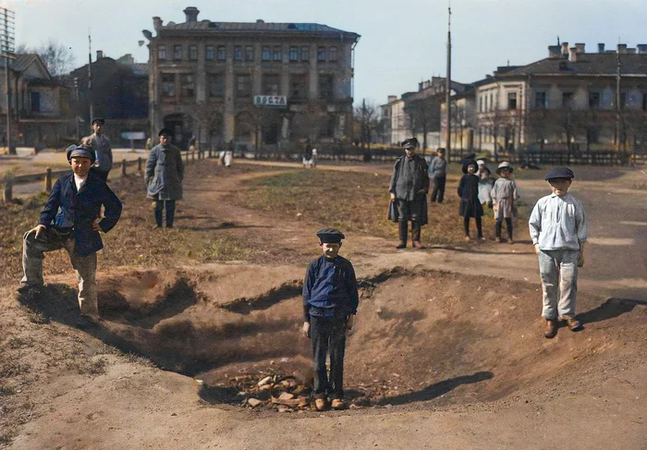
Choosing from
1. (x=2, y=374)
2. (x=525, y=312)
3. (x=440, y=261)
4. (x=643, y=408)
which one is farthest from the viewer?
(x=440, y=261)

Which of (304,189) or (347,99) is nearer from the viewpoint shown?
(304,189)

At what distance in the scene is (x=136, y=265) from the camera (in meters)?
11.5

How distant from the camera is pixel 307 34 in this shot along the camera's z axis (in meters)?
64.2

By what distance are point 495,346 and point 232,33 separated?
187 ft

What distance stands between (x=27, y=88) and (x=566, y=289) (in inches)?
2145

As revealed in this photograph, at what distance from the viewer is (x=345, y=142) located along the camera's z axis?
64.8m

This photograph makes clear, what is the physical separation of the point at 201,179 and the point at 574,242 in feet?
83.4

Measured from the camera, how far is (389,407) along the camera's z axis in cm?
768

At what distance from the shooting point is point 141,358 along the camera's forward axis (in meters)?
8.18

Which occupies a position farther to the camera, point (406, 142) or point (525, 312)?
point (406, 142)

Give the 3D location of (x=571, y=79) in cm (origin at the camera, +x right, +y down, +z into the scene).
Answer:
(1838, -1075, 6028)

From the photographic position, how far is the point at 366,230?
16.4 meters

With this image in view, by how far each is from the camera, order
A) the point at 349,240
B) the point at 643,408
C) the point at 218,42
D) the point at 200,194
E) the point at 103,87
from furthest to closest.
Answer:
the point at 218,42 > the point at 103,87 > the point at 200,194 > the point at 349,240 > the point at 643,408

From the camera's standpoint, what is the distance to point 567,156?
53.3 m

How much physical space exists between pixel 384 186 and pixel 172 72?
38.5 meters

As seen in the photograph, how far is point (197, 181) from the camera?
31016mm

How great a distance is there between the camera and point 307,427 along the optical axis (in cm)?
589

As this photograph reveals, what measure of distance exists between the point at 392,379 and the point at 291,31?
55.8m

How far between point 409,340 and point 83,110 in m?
39.1

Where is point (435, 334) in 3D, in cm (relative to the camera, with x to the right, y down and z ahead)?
(133, 130, 962)

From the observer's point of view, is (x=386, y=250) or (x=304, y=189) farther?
(x=304, y=189)

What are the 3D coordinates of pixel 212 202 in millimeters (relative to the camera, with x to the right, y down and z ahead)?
(-3006, -599, 21969)
